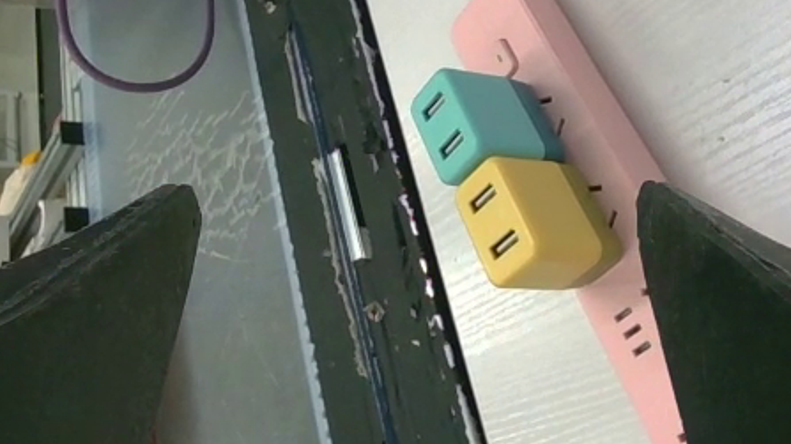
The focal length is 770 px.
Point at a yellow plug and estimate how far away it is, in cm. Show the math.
Position in the image: (547, 244)
Edge pixels: (502, 158), (567, 288)
Span in the image = sqrt((567 - 502)^2 + (288 - 158)^2) = 145 px
True span ≈ 4.9 cm
Depth = focal length * true span / span in the image = 770 * 4.9 / 145 = 26.0 cm
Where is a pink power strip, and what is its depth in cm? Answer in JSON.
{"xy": [515, 38], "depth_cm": 31.5}
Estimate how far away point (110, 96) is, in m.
0.806
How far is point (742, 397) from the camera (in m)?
0.100
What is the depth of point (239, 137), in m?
0.560
